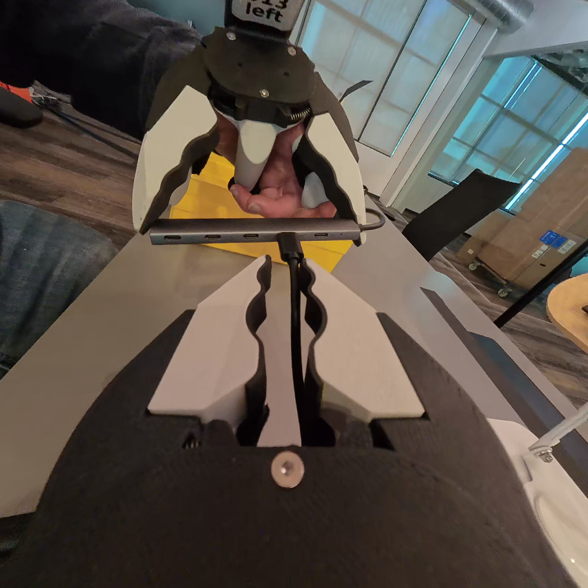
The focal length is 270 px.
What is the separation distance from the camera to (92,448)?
56mm

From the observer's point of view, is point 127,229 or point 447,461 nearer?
point 447,461

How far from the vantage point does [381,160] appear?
4942 mm

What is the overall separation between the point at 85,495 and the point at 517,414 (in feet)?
1.694

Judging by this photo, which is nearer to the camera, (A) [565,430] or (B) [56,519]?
(B) [56,519]

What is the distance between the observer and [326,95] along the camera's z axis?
18.4 centimetres

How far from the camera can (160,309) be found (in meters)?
0.284

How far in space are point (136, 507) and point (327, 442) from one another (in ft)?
0.738

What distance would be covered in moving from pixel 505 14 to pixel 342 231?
17.761ft

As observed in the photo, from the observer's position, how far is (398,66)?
412.9cm

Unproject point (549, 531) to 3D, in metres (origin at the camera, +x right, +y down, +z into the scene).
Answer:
(0.232, 0.214, 0.258)

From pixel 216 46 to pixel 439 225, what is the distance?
50.51 inches

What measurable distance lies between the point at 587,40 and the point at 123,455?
15.581 feet

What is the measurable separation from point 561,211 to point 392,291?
3660 millimetres

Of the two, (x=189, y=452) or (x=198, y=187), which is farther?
(x=198, y=187)

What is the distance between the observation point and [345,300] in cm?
10.1

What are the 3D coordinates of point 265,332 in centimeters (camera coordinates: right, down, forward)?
(-3.5, 4.4, 32.3)

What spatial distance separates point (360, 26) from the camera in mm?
3797

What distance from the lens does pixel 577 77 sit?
4.003 metres

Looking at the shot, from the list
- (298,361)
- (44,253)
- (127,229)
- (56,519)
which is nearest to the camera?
(56,519)

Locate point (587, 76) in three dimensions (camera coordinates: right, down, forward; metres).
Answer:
(4.216, -3.156, 3.874)

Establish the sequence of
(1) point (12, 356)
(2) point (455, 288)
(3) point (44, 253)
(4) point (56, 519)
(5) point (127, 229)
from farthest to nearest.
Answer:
(5) point (127, 229), (2) point (455, 288), (3) point (44, 253), (1) point (12, 356), (4) point (56, 519)

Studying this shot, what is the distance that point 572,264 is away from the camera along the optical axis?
1.417m
